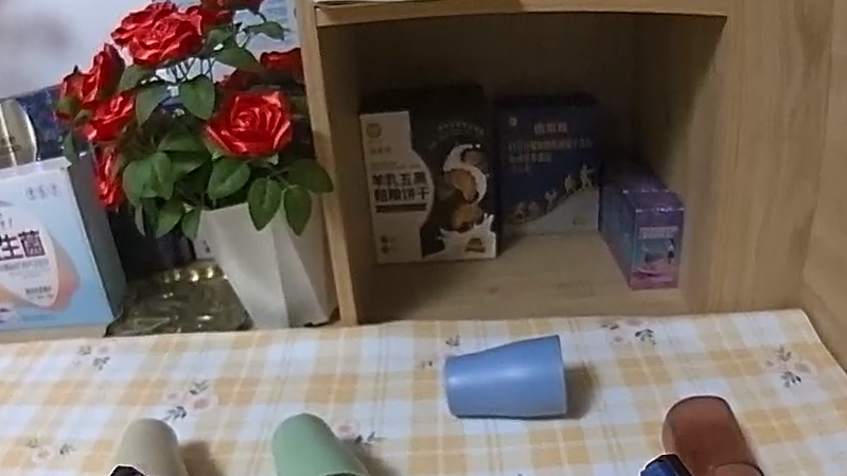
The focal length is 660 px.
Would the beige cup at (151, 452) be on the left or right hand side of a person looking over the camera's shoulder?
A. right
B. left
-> B
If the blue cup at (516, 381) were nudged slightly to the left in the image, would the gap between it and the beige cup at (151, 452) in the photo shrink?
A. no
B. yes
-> B
